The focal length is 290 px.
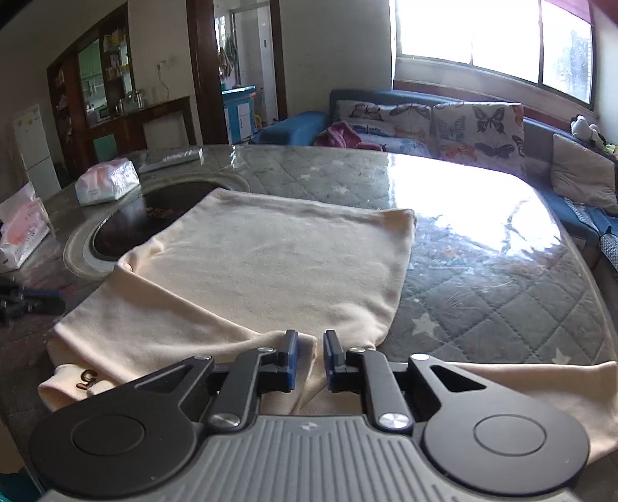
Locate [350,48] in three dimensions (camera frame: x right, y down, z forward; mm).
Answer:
(260, -1448, 1488)

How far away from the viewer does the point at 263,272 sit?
0.259 m

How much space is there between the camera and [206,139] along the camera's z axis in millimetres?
2213

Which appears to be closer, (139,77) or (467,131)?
(467,131)

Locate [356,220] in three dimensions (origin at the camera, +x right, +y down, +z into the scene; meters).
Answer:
(0.053, -0.054, 0.328)

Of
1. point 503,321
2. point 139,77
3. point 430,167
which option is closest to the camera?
point 503,321

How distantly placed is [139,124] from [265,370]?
2.232 m

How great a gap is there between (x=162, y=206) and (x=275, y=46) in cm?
187.2

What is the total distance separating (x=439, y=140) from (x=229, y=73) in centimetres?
280.3

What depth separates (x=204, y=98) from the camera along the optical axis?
200.3 centimetres

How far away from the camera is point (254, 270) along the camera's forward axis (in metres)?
0.263

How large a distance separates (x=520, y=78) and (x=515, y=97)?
0.711 ft

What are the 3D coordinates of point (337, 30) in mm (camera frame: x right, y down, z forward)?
(174, -1567, 1423)

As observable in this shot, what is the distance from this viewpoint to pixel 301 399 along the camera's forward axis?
143 mm

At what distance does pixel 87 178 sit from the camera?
16.53 inches

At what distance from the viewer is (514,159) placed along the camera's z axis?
1344mm

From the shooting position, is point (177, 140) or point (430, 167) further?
point (177, 140)

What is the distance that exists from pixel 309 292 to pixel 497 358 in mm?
161

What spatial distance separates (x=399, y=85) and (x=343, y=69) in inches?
17.53

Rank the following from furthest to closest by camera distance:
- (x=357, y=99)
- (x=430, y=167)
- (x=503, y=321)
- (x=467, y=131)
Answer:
(x=357, y=99) > (x=467, y=131) > (x=430, y=167) > (x=503, y=321)

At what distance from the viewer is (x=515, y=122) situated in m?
1.248

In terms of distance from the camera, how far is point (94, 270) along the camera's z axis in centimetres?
28.2

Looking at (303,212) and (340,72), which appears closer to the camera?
(303,212)
